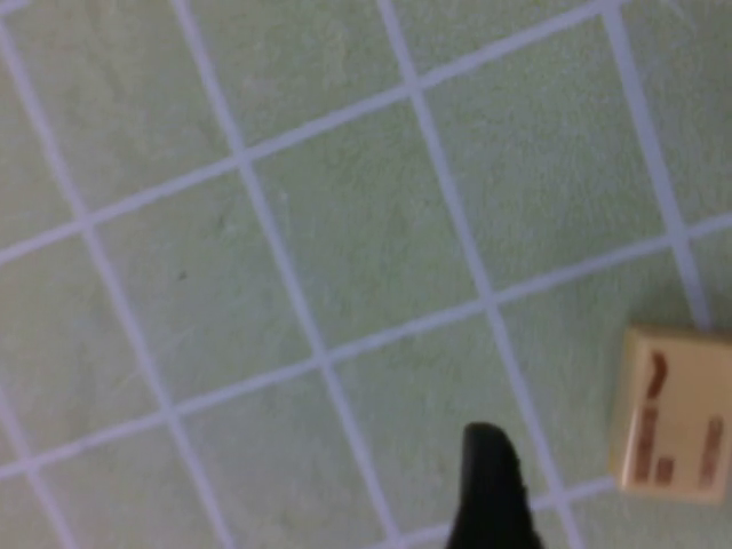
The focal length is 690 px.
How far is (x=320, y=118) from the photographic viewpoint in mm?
149

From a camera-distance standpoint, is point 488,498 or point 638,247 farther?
point 638,247

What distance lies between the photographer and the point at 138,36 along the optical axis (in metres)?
0.150

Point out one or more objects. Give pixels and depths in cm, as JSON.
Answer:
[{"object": "eraser", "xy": [676, 414], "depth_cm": 14.3}]

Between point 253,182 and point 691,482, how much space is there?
0.112 metres

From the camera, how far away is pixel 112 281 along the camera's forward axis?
0.530ft

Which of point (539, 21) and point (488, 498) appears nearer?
point (488, 498)

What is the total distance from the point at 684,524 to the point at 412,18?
127mm

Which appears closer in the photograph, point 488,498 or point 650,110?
point 488,498

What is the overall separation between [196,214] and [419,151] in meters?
0.052

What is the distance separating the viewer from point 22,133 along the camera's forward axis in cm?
15.7

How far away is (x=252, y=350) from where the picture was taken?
0.161m

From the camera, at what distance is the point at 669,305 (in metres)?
0.149

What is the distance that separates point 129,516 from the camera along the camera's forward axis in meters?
0.174

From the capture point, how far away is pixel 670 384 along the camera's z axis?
0.142 m

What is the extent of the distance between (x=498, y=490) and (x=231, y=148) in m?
0.095

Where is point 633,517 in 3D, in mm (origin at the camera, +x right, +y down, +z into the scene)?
(62, 52, 160)

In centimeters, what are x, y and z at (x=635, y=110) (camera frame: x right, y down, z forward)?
(5.5, -3.6, 14.2)
